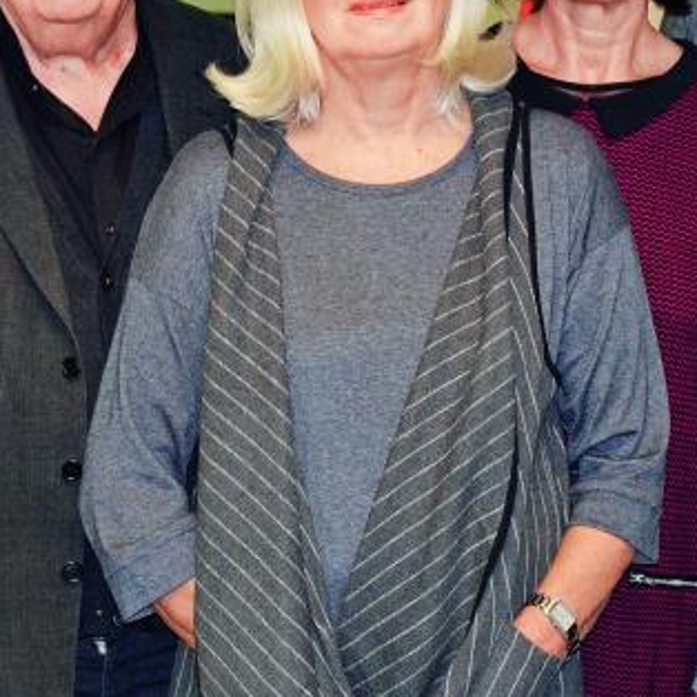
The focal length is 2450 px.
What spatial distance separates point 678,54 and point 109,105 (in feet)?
2.07

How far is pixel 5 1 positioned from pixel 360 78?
0.45 meters

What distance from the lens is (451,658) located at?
92.1 inches

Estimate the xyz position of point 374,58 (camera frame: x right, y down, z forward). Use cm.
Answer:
(3, -29, 241)

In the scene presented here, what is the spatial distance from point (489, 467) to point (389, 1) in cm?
47

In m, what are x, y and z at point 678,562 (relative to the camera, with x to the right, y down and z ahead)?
(0.35, 0.23, 2.63)

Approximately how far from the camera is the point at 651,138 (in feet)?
8.56

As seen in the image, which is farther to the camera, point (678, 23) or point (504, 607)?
point (678, 23)

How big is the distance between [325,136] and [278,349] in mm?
263

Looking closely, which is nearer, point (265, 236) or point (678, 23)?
point (265, 236)

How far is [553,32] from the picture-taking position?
2.74 metres

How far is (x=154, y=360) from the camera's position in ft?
7.93

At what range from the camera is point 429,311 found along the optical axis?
93.1 inches

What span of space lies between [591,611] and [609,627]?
0.21 meters

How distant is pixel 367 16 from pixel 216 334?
35cm

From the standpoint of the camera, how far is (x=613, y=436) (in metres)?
2.45

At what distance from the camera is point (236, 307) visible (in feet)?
7.73

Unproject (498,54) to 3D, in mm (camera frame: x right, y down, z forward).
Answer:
(153, -301, 2494)

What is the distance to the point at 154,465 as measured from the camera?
242 cm

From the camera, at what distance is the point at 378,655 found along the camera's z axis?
92.4 inches
